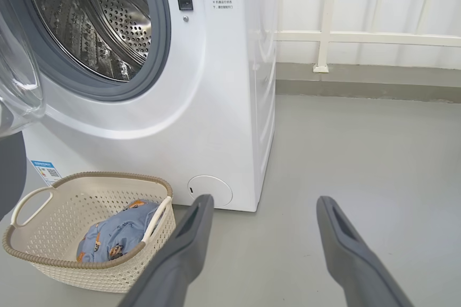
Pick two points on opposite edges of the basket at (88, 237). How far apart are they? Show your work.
Real size ≈ 24.1 cm
Edge pixels: (82, 287), (97, 172)
Apparent size = sqrt((97 - 82)^2 + (287 - 172)^2) = 116 px
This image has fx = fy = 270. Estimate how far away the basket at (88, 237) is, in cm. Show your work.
Distance from the camera = focal length * real size / apparent size = 270 * 24.1 / 116 = 56.1 cm
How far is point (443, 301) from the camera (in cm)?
46.1
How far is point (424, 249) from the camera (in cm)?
54.7
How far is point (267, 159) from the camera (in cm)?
77.1
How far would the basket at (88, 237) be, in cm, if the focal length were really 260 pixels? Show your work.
Distance from the camera = focal length * real size / apparent size = 260 * 24.1 / 116 = 54.0 cm
